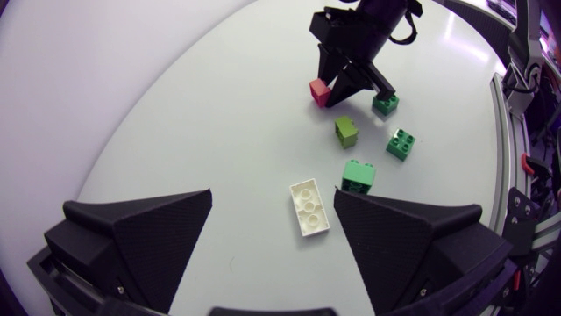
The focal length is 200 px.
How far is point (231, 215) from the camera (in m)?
0.259
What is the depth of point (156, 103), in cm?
47.4
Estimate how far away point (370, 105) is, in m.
0.284
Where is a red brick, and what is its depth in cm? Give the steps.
Location: (320, 91)
Edge pixels: (314, 79), (326, 102)
Apparent size = √((326 - 314)² + (102 - 79)²) = 26 px
Real size ≈ 3.9 cm
Depth = focal length · real size / apparent size = 200 · 3.9 / 26 = 30.0 cm
